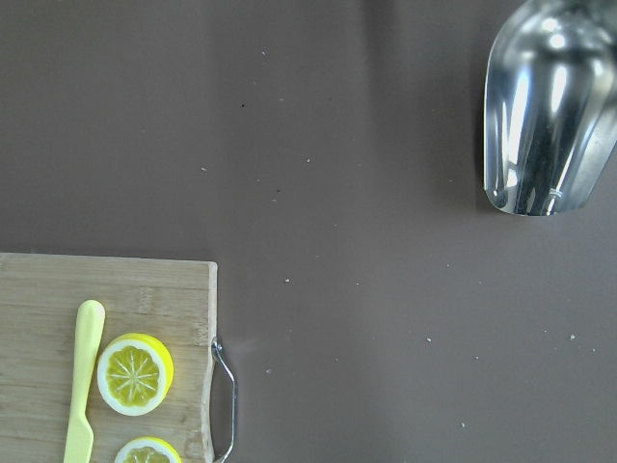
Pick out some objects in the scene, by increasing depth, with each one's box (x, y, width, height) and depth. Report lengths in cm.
metal scoop: [484, 0, 133, 216]; 30.3 cm
yellow toy lemon: [97, 333, 77, 83]; 34.0 cm
yellow plastic knife: [64, 300, 41, 163]; 35.1 cm
wooden cutting board: [0, 254, 217, 209]; 35.2 cm

